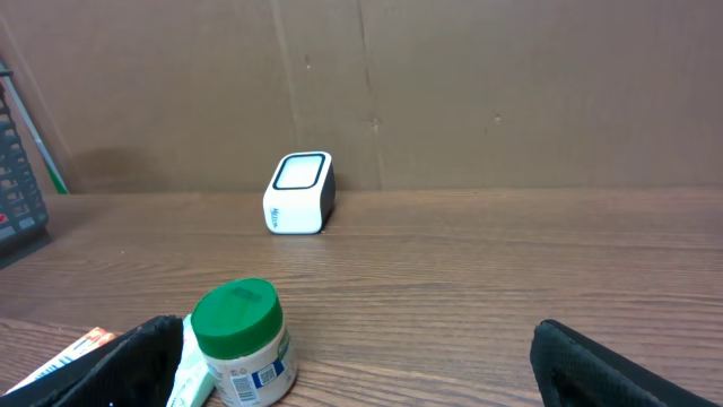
Depth-wise, of the spot at 37,70 and the spot at 625,361, the nearer is the spot at 625,361.
The distance between the lens and the spot at 394,23 is 0.53 metres.
The spot at 646,357 and the spot at 148,365 differ in depth, and the closer of them is the spot at 148,365.
Judging by eye, the spot at 549,44 is 0.49 metres from the camera.
The scene depth at the spot at 551,253 is 0.42 metres.
